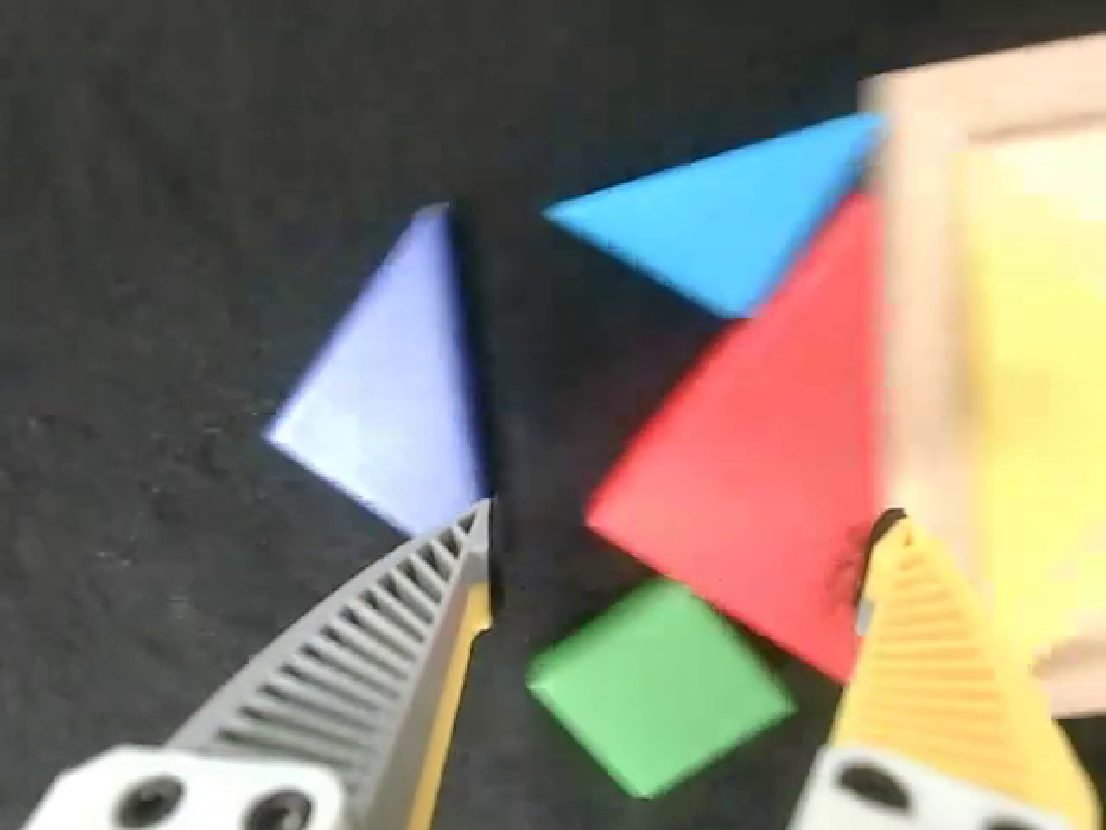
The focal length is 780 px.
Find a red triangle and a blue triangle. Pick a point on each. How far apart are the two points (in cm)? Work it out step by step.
Red triangle: at (743, 491), depth ≈ 12.6 cm
Blue triangle: at (716, 225), depth ≈ 11.5 cm
Difference across the image ≈ 4.1 cm
Depth difference = 12.6 − 11.5 = 1.1 cm
Total distance = √(difference across the image² + depth difference²) = √(4.1² + 1.1²) = 4.2 cm
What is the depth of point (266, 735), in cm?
8.1
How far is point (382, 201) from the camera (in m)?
0.122
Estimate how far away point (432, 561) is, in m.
0.111
